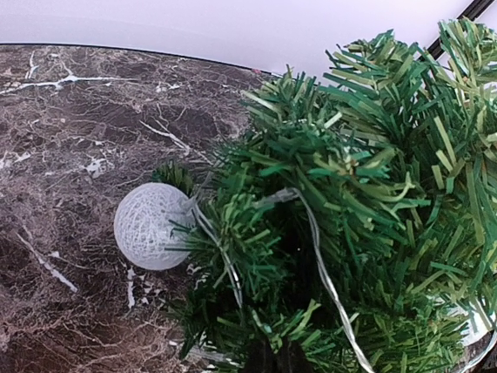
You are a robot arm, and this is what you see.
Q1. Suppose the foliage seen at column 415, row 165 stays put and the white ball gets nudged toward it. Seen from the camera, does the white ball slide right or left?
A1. right

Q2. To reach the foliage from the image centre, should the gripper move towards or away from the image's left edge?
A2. away from

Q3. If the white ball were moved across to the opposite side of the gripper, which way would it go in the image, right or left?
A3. right

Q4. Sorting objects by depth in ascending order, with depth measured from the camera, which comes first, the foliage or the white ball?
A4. the foliage

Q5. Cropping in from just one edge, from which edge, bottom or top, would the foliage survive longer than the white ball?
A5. bottom

